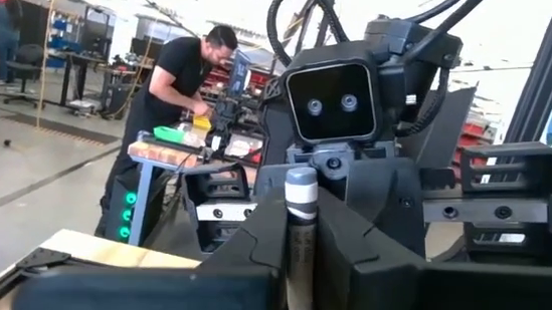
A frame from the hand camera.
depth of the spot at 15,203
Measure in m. The depth is 2.427 meters.
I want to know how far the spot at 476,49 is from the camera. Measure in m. About 3.599 meters.
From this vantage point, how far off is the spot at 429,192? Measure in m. Close to 0.158 meters.
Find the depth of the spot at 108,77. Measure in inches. I'd say 208.0 inches.
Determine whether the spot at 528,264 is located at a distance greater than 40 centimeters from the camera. No
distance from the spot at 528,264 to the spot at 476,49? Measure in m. About 4.208 meters, straight-line.
